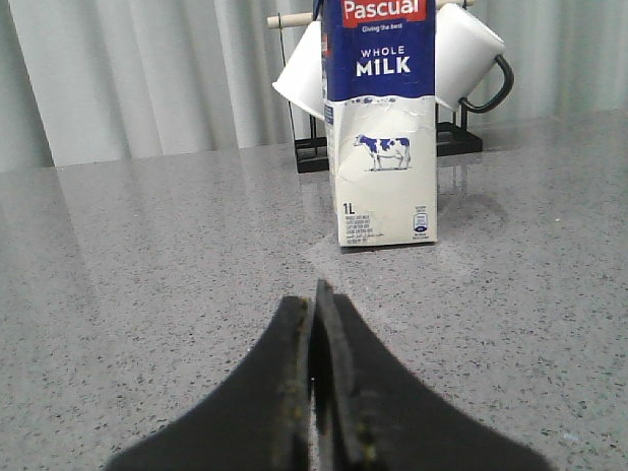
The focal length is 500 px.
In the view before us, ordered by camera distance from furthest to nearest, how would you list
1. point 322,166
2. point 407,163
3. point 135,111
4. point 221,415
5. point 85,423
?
point 135,111, point 322,166, point 407,163, point 85,423, point 221,415

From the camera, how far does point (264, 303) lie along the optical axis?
0.32 meters

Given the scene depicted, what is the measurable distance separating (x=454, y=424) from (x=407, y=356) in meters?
0.20

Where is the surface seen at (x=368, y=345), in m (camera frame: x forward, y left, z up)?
(0.093, -0.010, -0.020)

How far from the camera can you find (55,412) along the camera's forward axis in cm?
24.7

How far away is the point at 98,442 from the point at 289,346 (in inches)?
6.97

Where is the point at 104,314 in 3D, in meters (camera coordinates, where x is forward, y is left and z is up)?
(0.333, 0.139, -0.052)

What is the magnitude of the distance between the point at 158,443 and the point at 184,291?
0.30 metres

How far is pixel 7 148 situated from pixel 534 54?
2.703 ft

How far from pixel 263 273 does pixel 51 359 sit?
0.465 feet

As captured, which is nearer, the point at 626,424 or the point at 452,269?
the point at 626,424

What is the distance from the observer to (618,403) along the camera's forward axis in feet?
0.70

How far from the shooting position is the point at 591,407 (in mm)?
214

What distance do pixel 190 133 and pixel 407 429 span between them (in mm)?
757

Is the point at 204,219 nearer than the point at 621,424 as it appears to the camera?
No

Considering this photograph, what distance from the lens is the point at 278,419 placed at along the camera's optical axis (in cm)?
6.8

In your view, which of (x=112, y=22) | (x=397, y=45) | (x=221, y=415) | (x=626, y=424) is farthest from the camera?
(x=112, y=22)

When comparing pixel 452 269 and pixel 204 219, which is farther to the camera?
pixel 204 219

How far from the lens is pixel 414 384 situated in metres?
0.08

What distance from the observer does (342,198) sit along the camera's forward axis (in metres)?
0.36

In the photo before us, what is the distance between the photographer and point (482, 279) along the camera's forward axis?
1.053 feet

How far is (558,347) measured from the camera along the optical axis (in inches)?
9.88

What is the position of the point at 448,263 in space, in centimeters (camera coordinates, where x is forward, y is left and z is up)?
(34.6, -9.3, -1.9)
